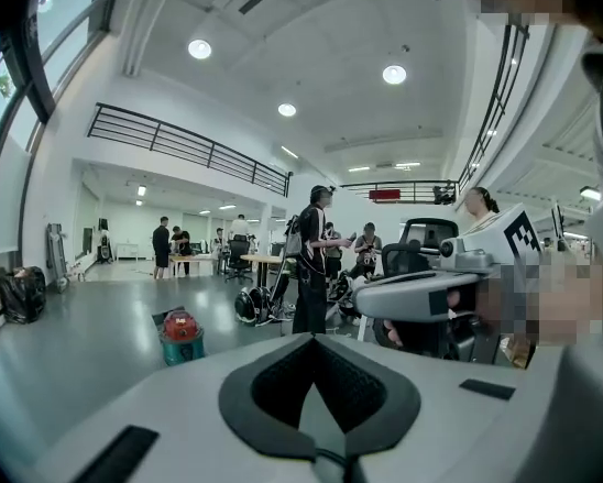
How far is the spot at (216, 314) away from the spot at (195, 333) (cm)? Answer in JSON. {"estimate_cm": 123.4}
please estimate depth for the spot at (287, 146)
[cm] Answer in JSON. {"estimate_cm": 646.3}
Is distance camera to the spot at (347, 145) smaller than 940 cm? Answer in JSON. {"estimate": true}
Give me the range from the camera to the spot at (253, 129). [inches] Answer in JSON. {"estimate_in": 207.9}
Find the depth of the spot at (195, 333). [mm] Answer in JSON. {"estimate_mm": 955}
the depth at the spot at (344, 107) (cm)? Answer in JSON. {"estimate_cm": 471.5}
